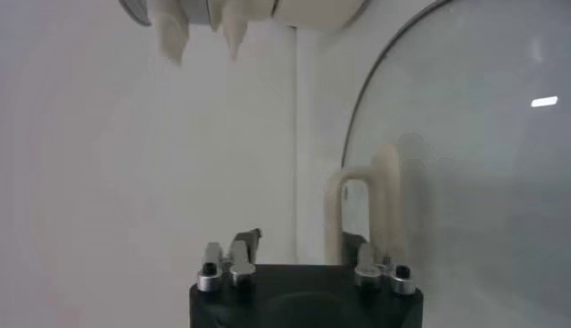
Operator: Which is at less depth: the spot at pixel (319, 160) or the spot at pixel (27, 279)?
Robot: The spot at pixel (319, 160).
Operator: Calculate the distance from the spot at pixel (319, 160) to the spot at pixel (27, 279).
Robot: roughly 22.7 inches
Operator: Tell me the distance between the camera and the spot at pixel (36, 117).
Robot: That's 20.6 inches.
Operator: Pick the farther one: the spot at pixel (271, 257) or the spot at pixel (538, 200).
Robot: The spot at pixel (271, 257) is deeper.
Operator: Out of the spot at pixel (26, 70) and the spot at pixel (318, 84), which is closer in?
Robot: Closer: the spot at pixel (318, 84)
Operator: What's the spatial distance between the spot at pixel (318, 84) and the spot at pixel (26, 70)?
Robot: approx 20.4 inches
